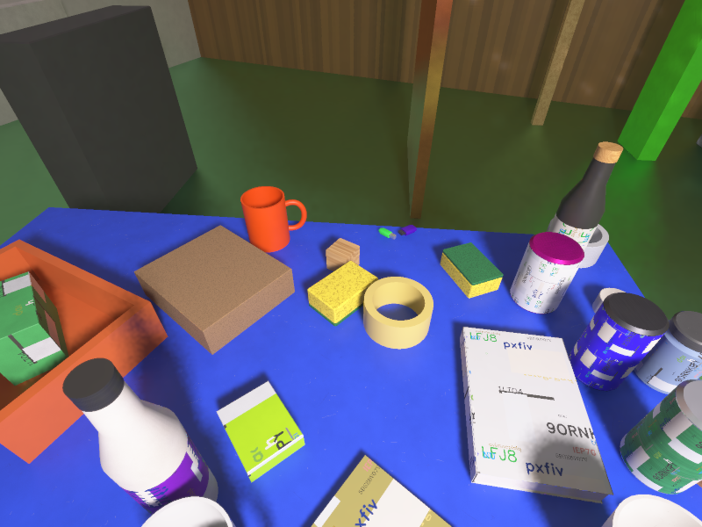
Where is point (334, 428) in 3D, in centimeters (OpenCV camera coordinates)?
(-2.0, 19.8, 45.6)

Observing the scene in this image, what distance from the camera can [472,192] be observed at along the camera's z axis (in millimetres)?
2027

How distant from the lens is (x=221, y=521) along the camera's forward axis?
1.103ft

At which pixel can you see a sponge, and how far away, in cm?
(340, 292), 57.3 cm

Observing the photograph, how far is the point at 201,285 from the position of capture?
56.3 centimetres

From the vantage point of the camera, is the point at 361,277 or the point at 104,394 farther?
the point at 361,277

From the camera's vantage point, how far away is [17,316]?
0.479 m

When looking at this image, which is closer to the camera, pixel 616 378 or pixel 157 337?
pixel 616 378

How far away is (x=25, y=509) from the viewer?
392 millimetres

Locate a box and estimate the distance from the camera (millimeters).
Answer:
(28, 330), 468 millimeters

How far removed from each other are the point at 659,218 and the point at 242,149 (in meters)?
2.331

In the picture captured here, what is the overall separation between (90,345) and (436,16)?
1400mm

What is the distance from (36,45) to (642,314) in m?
1.665

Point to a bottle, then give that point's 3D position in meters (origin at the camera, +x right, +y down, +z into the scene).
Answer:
(587, 197), at (0.340, -0.095, 0.544)

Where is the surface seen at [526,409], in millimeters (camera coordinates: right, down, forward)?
(206, 172, 446)

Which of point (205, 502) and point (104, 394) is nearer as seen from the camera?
point (104, 394)

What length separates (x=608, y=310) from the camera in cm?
43.9

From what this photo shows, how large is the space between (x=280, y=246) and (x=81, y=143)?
3.732ft

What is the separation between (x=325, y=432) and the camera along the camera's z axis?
45.2 centimetres

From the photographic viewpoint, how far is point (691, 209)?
1907 millimetres
